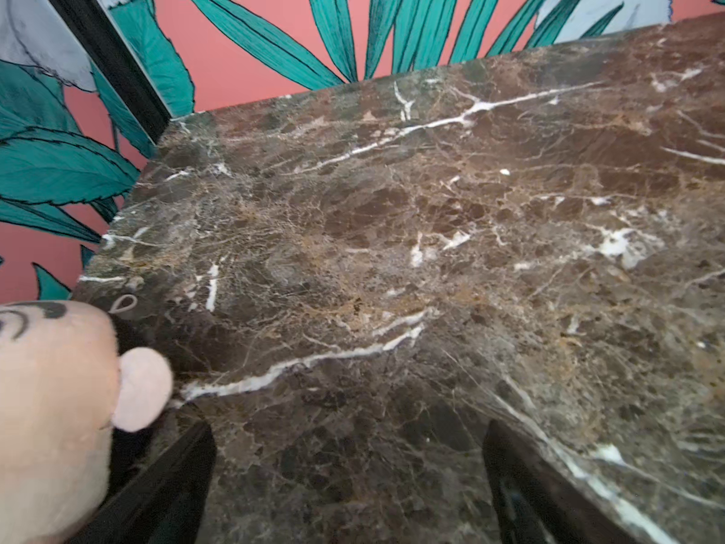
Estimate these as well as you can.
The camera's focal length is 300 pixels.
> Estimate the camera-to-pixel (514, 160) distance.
In camera coordinates, pixel (514, 160) has a depth of 9.5 inches.
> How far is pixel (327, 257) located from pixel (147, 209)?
Measured point to point, pixel (327, 257) and pixel (147, 209) are 7.7 inches apart.
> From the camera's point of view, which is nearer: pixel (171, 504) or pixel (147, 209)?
Weighing pixel (171, 504) against pixel (147, 209) for camera distance, the nearer is pixel (171, 504).
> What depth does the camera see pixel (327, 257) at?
The estimated depth of pixel (327, 257) from the camera is 8.6 inches.
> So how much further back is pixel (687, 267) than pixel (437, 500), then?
The front-to-back separation from pixel (437, 500) back to pixel (687, 267) is 1.6 inches.
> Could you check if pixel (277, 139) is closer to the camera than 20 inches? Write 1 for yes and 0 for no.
1
